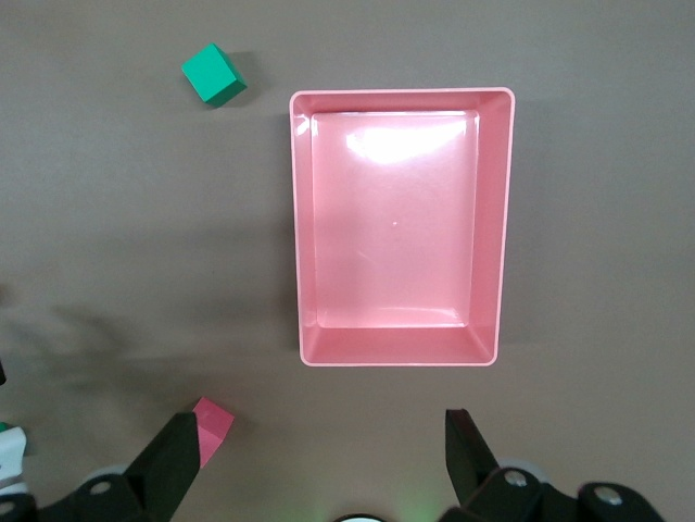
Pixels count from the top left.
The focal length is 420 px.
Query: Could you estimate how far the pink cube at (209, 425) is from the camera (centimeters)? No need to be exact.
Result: Approximately 61 centimeters.
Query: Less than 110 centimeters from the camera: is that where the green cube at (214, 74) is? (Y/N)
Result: Y
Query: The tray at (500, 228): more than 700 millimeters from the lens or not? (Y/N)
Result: N
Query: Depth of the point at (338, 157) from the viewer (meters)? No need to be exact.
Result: It's roughly 0.56 meters from the lens.
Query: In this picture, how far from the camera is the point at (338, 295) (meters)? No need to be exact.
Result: Looks like 0.60 meters.
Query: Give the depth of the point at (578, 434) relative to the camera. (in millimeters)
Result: The point at (578, 434) sits about 645 millimeters away.
